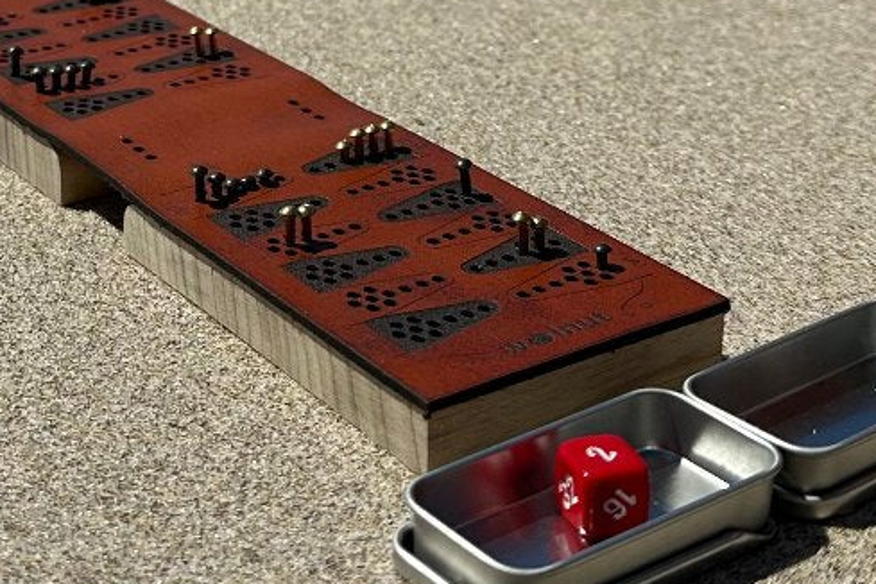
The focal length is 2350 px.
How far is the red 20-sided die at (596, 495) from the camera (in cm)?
44.9
